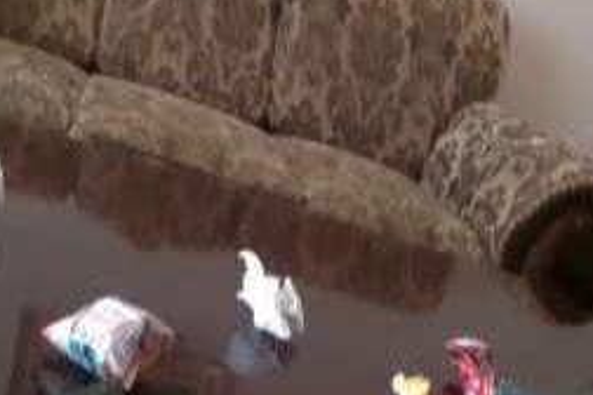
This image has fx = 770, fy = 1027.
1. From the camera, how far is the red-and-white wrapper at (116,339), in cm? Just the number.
70.8
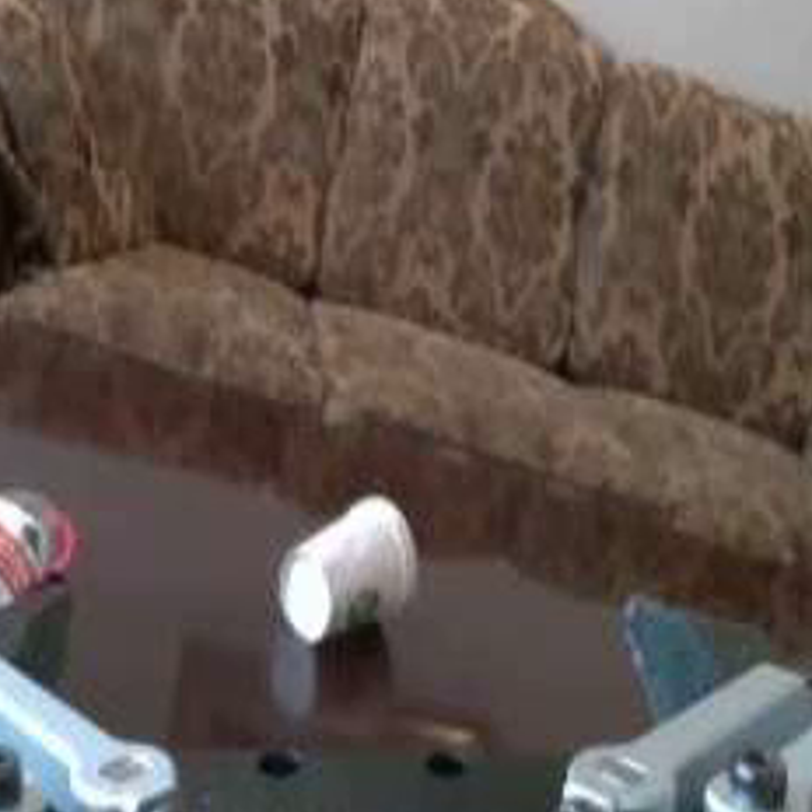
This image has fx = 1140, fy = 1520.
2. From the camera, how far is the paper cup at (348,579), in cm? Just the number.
88.8
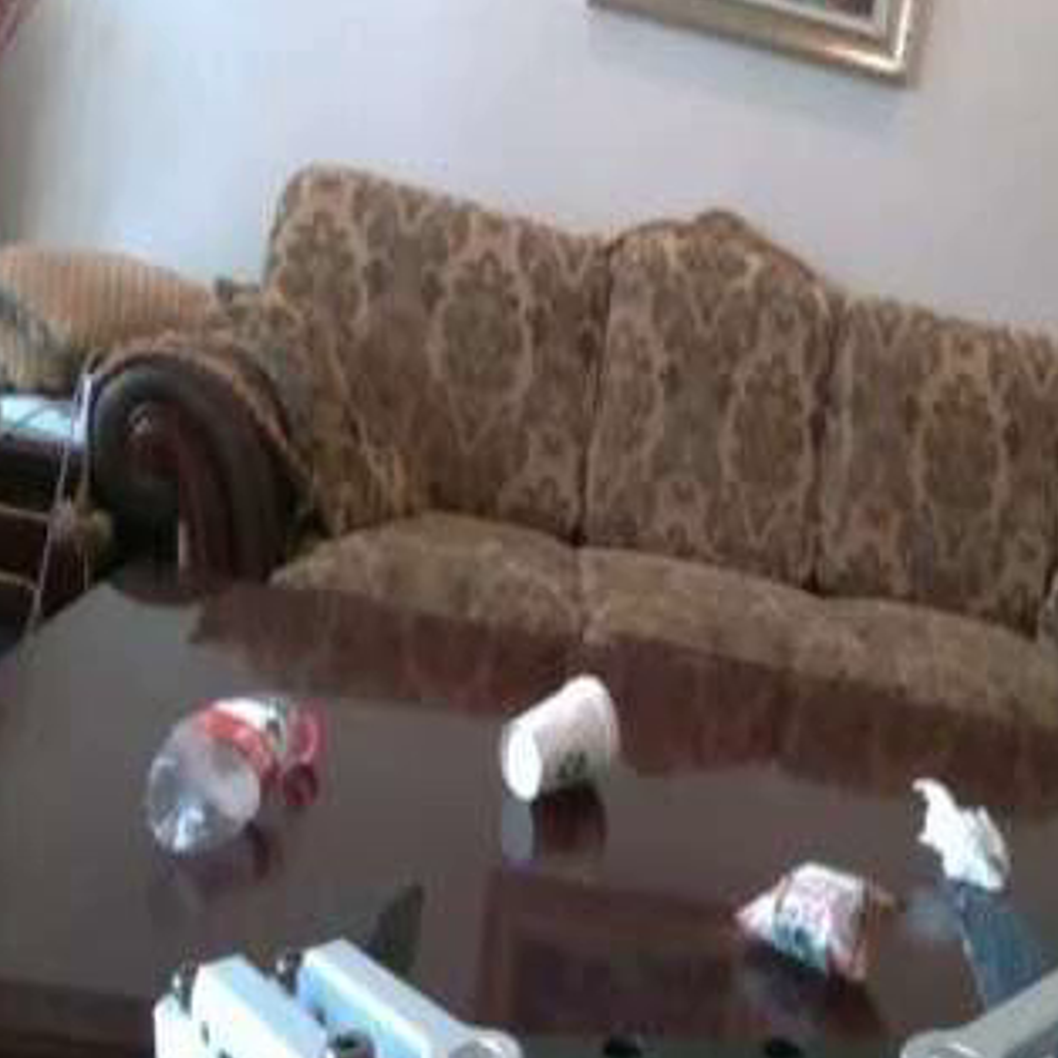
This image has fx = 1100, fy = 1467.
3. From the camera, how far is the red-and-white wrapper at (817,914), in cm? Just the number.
82.4
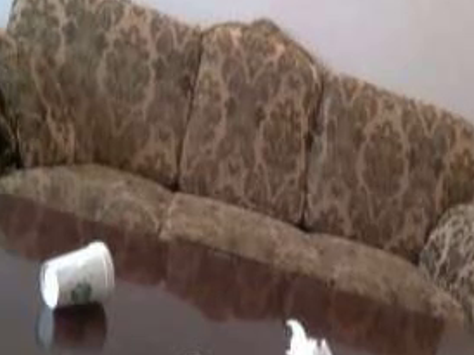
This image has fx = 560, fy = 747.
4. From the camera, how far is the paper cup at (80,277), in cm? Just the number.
89.0
